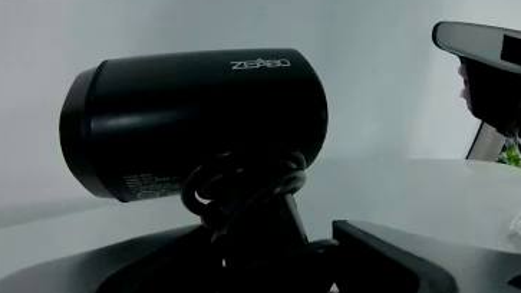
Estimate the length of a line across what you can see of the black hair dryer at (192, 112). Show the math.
True size ≈ 6.6 cm
Edges: (188, 52), (198, 188)
Size in pixels = √((198 − 188)² + (188 − 52)²) = 136 px
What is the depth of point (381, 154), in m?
0.399
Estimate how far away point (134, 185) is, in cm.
9.5
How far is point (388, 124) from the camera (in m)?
0.370
